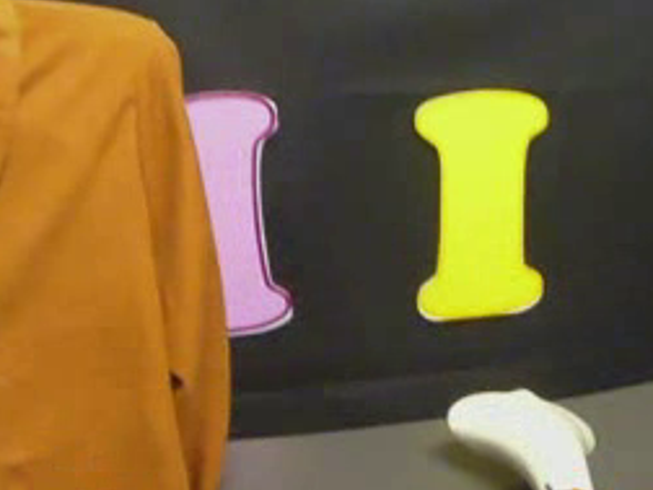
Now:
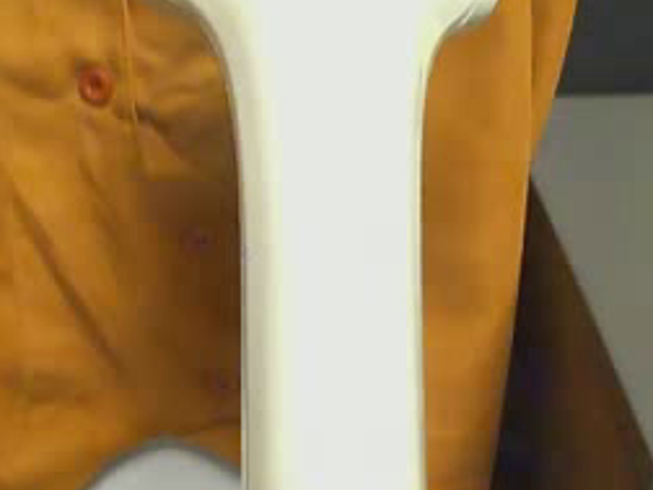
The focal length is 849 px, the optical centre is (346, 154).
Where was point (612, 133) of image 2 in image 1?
[274, 483]
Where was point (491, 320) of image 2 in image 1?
out of view
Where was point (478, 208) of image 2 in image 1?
out of view
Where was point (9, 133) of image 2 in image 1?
out of view
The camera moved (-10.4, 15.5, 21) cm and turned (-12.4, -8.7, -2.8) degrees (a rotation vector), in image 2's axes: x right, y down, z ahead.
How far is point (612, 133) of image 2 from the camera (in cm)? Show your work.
Match in image 1: (274, 483)
Lens distortion: too large to triangulate
Estimated depth: about 40.8 cm
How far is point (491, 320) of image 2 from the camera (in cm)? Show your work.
Match in image 1: out of view, so can't triangulate
Estimated depth: about 35.1 cm
